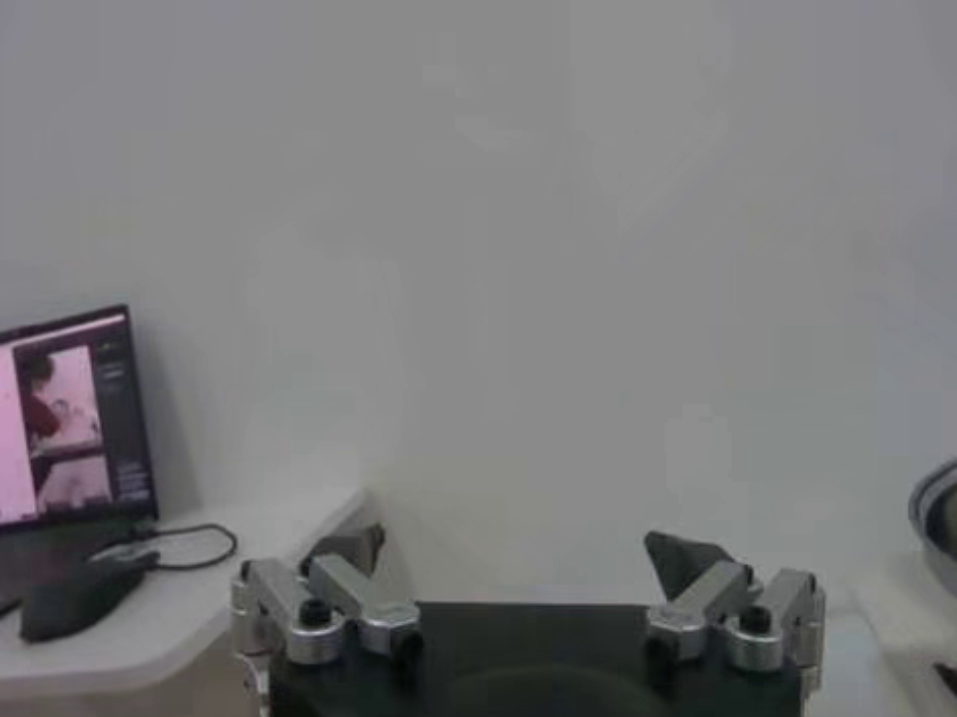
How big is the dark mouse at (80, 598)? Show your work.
True size ≈ 12.1 cm
Edges: (21, 628), (157, 559)
Size in the image = √((157 - 21)² + (628 - 559)²) = 153 px
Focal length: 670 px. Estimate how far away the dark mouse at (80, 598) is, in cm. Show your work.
Depth = focal length · true size / size in the image = 670 · 12.1 / 153 = 53.0 cm
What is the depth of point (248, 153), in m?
0.75
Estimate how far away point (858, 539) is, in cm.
65.7
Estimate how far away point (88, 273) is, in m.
0.81
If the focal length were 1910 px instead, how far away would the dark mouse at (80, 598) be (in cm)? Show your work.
Depth = focal length · true size / size in the image = 1910 · 12.1 / 153 = 151.1 cm
